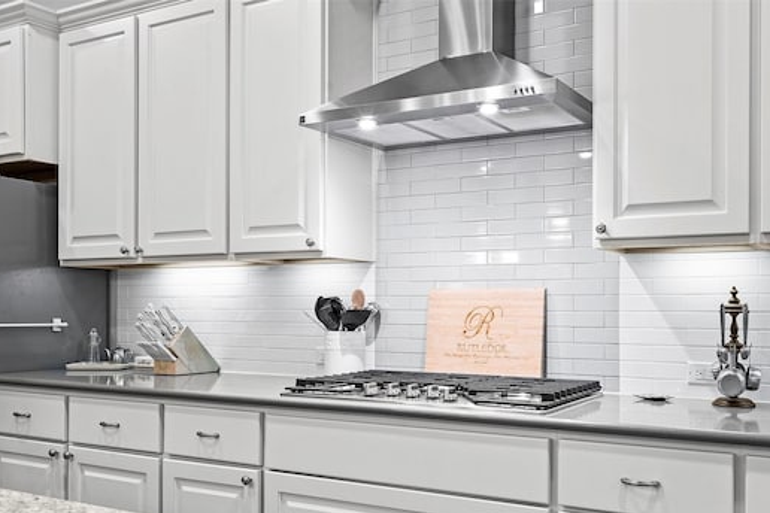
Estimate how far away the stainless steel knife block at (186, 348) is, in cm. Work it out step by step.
Endpoints: (153, 365), (219, 366)
Real size ≈ 29.0 cm
Size in pixels = √((219 − 153)² + (366 − 365)²) = 66 px
Focal length ≈ 800 px
Distance from the camera = focal length × real size ÷ size in pixels = 800 × 29.0 ÷ 66 = 351.5 cm
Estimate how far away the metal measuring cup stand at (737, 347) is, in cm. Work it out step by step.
Endpoints: (736, 287), (735, 409)
Real size ≈ 36.8 cm
Size in pixels = √((736 − 735)² + (409 − 287)²) = 122 px
Distance from the camera = focal length × real size ÷ size in pixels = 800 × 36.8 ÷ 122 = 241.3 cm
